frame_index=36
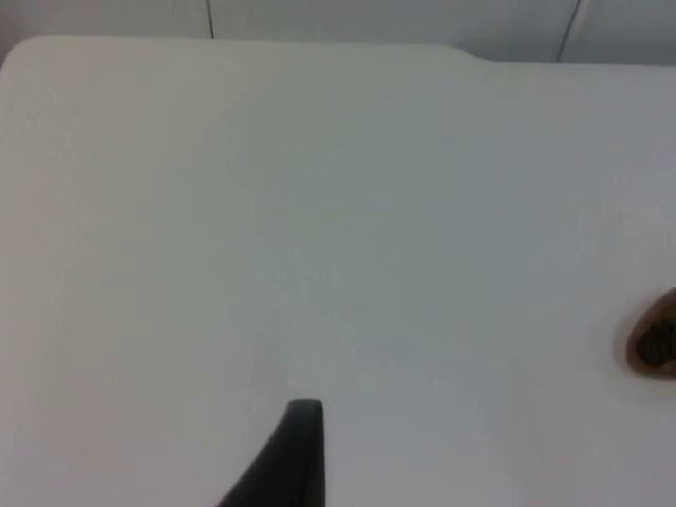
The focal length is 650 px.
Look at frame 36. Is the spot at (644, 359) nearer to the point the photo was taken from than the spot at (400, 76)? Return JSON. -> {"value": true}
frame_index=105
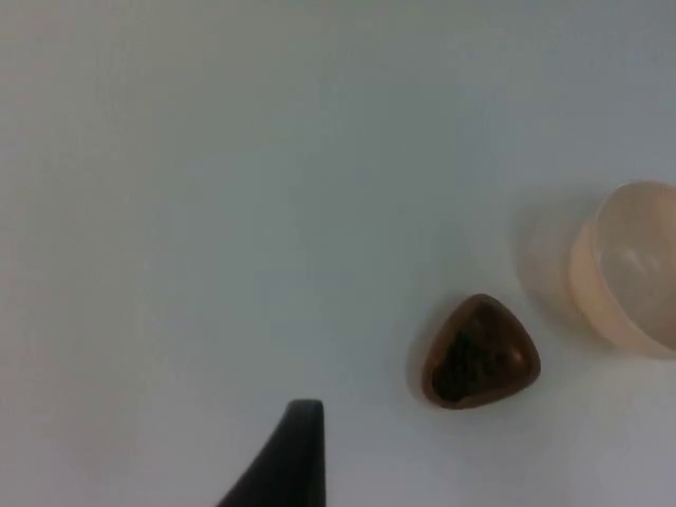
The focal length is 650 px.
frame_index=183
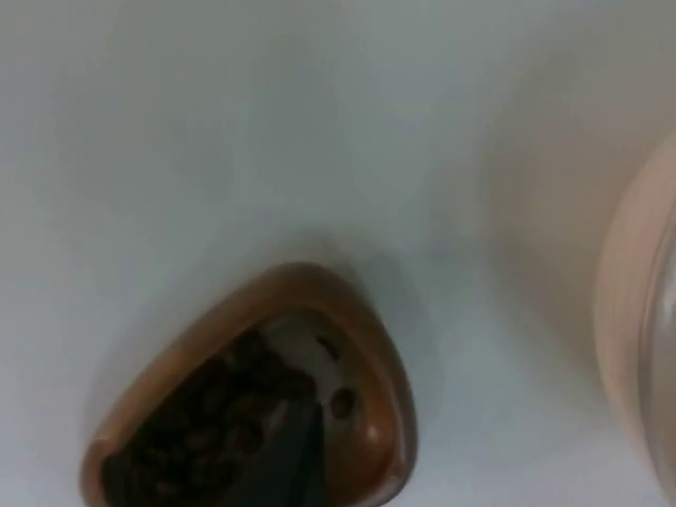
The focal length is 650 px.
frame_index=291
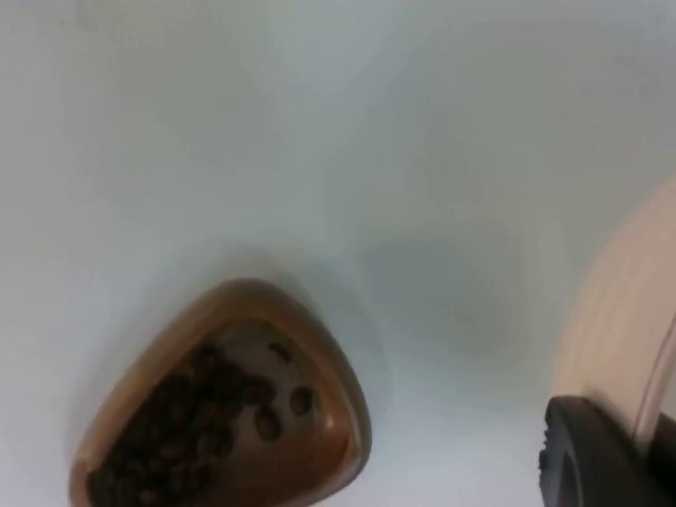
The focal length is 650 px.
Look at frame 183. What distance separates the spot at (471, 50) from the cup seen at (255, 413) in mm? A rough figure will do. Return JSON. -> {"value_mm": 124}
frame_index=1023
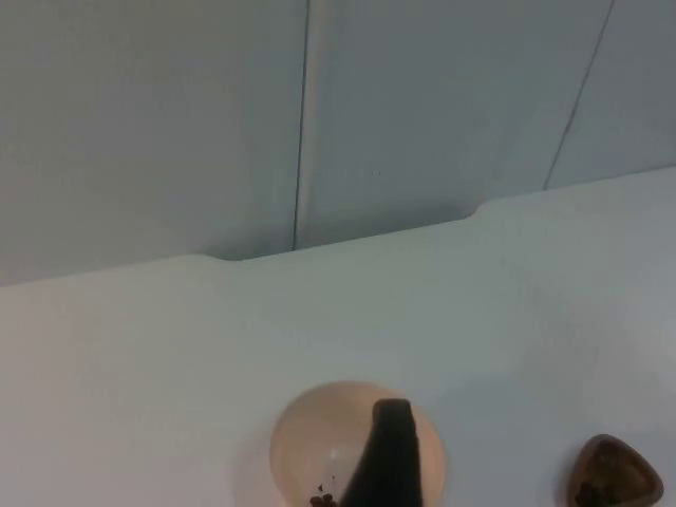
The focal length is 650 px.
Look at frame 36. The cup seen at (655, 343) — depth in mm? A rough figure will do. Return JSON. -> {"value_mm": 516}
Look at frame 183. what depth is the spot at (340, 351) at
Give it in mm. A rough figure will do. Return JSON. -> {"value_mm": 185}
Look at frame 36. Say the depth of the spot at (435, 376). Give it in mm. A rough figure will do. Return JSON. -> {"value_mm": 497}
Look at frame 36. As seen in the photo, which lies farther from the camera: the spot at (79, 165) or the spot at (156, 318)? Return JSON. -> {"value": "spot at (79, 165)"}
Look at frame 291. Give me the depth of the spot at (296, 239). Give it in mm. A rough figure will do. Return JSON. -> {"value_mm": 213}
